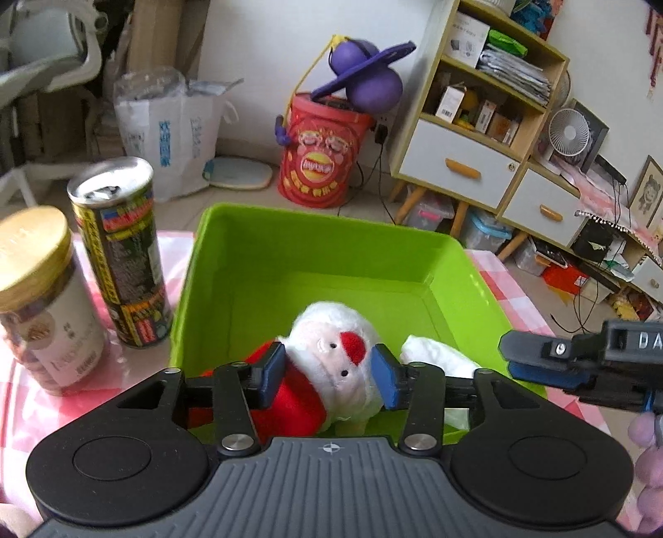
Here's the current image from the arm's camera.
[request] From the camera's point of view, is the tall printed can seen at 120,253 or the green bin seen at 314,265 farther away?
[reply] the green bin
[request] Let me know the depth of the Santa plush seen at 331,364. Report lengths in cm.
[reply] 14.2cm
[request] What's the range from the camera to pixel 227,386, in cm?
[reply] 8.7cm
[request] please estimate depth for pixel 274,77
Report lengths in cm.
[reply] 93.6cm
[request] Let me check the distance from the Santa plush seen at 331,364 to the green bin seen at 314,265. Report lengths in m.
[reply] 0.169m
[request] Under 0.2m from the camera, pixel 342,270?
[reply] no
